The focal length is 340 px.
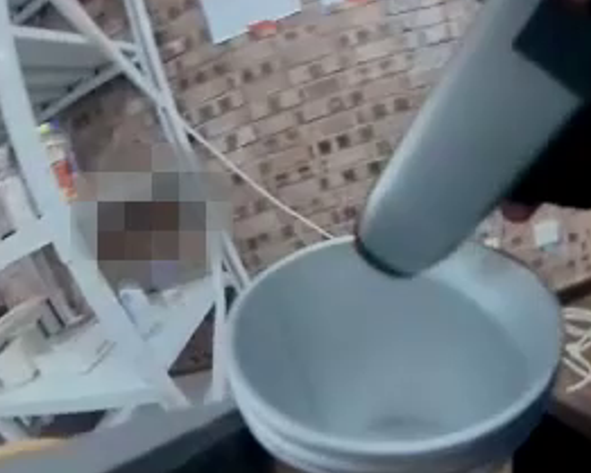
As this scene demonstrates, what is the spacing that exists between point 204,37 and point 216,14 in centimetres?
7.9

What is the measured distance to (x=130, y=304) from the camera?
917mm

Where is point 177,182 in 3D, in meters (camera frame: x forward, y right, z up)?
(1.197, -0.412, 0.186)

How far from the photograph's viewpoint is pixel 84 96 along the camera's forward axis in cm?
115.9

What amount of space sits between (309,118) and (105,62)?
0.713 metres

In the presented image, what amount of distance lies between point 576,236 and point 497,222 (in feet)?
1.098

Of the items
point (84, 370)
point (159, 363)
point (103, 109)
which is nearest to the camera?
point (159, 363)

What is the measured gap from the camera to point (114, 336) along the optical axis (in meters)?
0.696

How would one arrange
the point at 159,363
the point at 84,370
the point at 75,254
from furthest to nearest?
the point at 84,370, the point at 159,363, the point at 75,254

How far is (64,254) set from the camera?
2.074ft

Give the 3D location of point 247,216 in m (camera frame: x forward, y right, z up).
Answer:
(1.199, -0.165, 0.070)

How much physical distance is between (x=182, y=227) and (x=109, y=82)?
1.881 ft

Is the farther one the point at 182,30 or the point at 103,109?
the point at 103,109

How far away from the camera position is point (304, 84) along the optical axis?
1.010 m

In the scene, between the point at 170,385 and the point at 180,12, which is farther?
the point at 180,12

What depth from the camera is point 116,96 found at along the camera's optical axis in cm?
114.0

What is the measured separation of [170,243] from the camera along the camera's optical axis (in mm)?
1293

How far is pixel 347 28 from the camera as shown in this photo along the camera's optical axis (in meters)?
0.926

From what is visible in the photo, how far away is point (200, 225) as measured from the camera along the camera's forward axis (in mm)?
1244

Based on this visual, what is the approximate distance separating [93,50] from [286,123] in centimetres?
60.9

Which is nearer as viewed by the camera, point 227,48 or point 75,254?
point 75,254

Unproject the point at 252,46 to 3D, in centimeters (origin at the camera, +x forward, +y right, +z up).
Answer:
(99.9, -15.2, 58.4)

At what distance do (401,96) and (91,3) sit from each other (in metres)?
1.119
